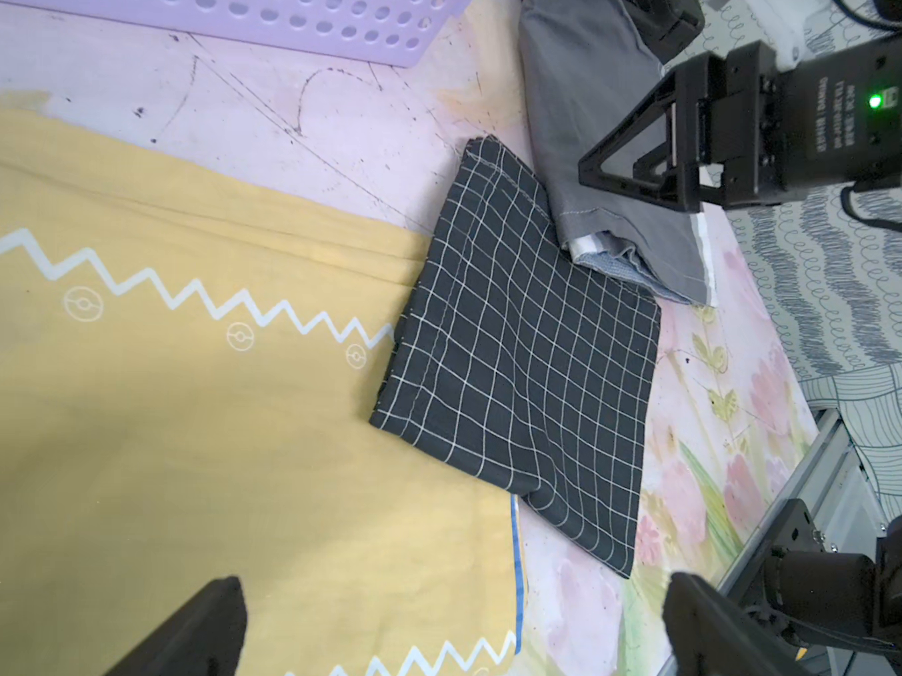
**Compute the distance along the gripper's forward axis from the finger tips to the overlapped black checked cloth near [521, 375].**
165 mm.

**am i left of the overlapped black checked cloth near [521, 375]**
Yes.

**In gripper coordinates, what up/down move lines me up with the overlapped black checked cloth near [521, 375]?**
Down by 43 mm.

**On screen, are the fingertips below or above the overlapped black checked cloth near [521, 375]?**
Below.

